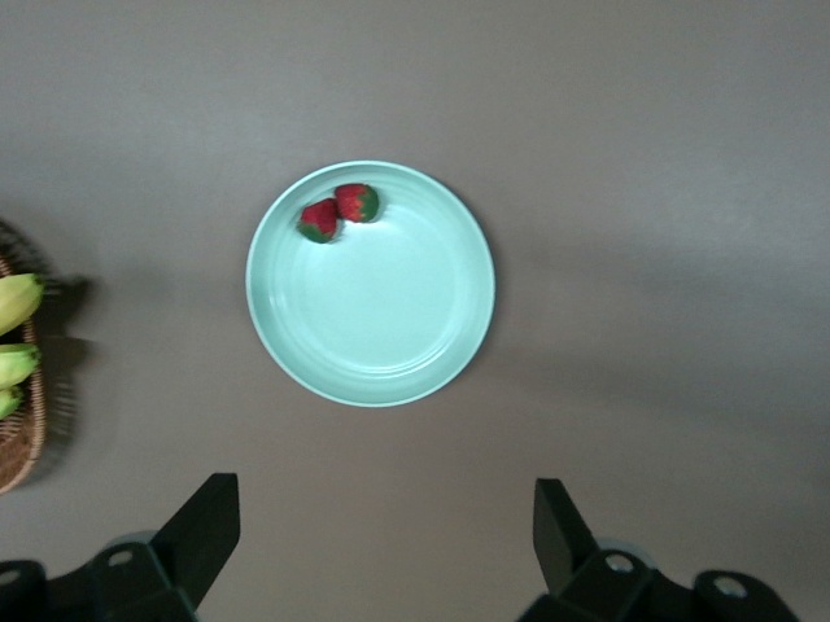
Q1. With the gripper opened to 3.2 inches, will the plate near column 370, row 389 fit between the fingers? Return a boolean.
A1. false

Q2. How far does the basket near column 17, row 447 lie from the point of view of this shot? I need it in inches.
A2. 18.4 inches

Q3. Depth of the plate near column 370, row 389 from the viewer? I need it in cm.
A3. 42.9 centimeters

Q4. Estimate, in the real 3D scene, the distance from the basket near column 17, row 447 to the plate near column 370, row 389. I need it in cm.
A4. 34.3 centimeters

